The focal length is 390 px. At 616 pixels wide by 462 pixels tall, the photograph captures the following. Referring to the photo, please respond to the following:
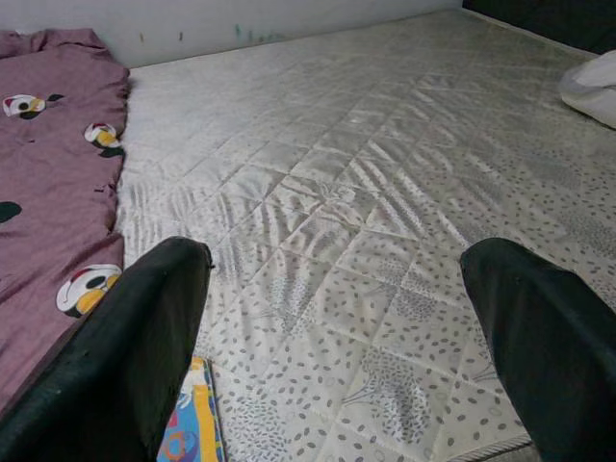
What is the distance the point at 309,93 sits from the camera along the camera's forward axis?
1002mm

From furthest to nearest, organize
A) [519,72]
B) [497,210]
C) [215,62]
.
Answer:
1. [215,62]
2. [519,72]
3. [497,210]

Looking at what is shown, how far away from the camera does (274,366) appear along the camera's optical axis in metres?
0.461

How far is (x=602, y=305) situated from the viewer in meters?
0.068

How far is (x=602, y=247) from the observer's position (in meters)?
0.552

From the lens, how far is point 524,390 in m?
0.081

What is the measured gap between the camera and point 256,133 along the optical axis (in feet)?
2.861

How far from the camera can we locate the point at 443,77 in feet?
3.344

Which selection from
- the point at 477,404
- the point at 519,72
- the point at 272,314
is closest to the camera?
the point at 477,404

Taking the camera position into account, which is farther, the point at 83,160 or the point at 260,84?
the point at 260,84

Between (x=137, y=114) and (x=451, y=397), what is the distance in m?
0.940

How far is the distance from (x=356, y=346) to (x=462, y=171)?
1.334 feet

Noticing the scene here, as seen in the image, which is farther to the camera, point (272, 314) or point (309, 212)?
point (309, 212)

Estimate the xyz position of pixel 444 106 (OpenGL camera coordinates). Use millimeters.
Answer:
(314, 278, -901)

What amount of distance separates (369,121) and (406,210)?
30.9 cm

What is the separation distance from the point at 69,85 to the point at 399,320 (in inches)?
40.99

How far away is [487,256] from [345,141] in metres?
0.745

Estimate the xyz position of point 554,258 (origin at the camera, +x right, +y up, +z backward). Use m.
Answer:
(0.343, -0.043, -0.544)

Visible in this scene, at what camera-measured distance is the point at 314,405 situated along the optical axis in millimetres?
423

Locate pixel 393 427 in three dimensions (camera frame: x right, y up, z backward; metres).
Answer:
(0.087, -0.203, -0.399)

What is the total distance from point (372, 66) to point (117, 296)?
1.161 meters

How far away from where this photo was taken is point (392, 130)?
83.8cm

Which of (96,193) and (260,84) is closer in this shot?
(96,193)
